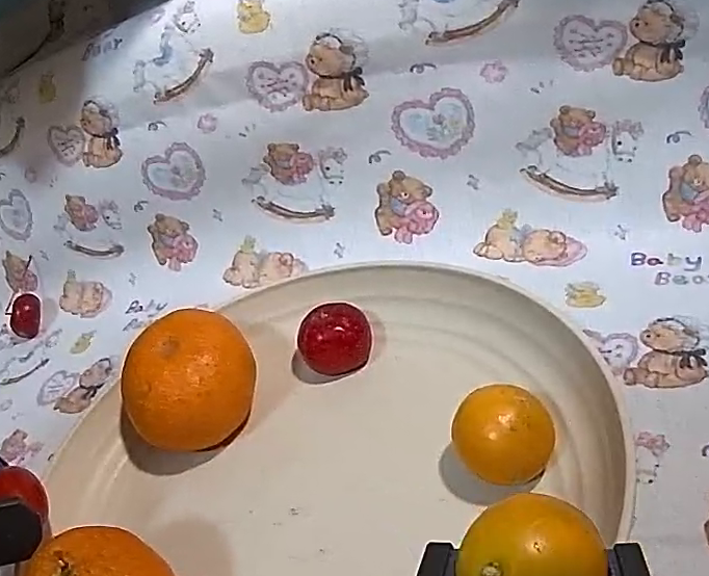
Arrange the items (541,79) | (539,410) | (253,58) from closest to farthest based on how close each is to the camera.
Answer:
(539,410) → (541,79) → (253,58)

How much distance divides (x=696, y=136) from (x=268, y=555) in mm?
229

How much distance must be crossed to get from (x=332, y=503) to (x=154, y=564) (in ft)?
0.189

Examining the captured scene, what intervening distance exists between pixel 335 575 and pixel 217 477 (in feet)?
0.207

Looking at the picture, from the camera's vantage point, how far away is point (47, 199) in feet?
1.123

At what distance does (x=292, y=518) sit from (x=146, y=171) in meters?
0.203

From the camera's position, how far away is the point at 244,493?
7.82 inches

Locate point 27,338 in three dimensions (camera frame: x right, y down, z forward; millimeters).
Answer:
(-210, 22, 367)

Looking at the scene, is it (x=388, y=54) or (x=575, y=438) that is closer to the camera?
(x=575, y=438)

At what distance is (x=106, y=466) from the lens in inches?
8.75

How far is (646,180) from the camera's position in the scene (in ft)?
0.833

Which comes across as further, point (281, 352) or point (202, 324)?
point (281, 352)

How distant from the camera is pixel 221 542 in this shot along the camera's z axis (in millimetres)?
185

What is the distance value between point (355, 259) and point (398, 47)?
0.102 metres

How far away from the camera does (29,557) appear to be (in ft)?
0.531

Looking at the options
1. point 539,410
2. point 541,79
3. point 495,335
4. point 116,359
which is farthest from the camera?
point 116,359

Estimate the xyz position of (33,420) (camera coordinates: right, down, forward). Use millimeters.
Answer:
(-167, 57, 292)

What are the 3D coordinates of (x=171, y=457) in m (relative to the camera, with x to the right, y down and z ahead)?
(-0.070, 0.059, 0.225)

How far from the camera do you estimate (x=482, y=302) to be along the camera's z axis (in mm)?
216

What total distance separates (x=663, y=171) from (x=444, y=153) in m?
0.096

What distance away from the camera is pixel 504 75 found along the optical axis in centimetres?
24.8

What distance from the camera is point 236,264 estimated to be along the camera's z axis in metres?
0.331

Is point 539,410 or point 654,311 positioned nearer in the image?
point 539,410
